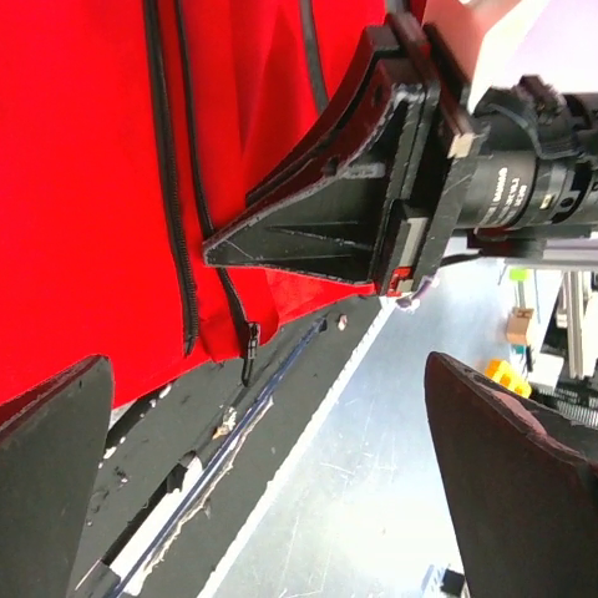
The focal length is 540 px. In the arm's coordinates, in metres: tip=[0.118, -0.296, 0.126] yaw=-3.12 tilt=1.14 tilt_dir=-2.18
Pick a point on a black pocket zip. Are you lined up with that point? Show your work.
Black pocket zip: pixel (153, 30)
Going straight down, the gripper lands at: (45, 338)
Error right in the picture ≈ 0.051 m
Error up in the picture ≈ 0.138 m
Picture right, in the arm's axes = (cos(yaw), sin(yaw)) = (cos(-3.12), sin(-3.12)) = (-1.000, -0.022)
Picture up, in the arm's axes = (-sin(yaw), cos(yaw)) = (0.022, -1.000)
Move = error right * picture right + error up * picture up = 0.051 * (-1.000, -0.022) + 0.138 * (0.022, -1.000) = (-0.048, -0.139) m
New position = tip + move = (0.118, -0.296) + (-0.048, -0.139) = (0.070, -0.435) m
Distance to move = sqrt((-0.048)^2 + (-0.139)^2) = 0.147 m
Lined up (within 0.02 m)? 0.147 >= 0.02, so no
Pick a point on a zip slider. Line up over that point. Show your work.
Zip slider: pixel (252, 324)
Going straight down, the gripper lands at: (45, 338)
Error right in the picture ≈ 0.112 m
Error up in the picture ≈ -0.002 m
Picture right, in the arm's axes = (cos(yaw), sin(yaw)) = (cos(-3.12), sin(-3.12)) = (-1.000, -0.022)
Picture up, in the arm's axes = (-sin(yaw), cos(yaw)) = (0.022, -1.000)
Move = error right * picture right + error up * picture up = 0.112 * (-1.000, -0.022) + (-0.002) * (0.022, -1.000) = (-0.112, 0.000) m
New position = tip + move = (0.118, -0.296) + (-0.112, 0.000) = (0.006, -0.296) m
Distance to move = sqrt((-0.112)^2 + 0.000^2) = 0.112 m
Lined up to begin with (within 0.02 m)? 0.112 >= 0.02, so no
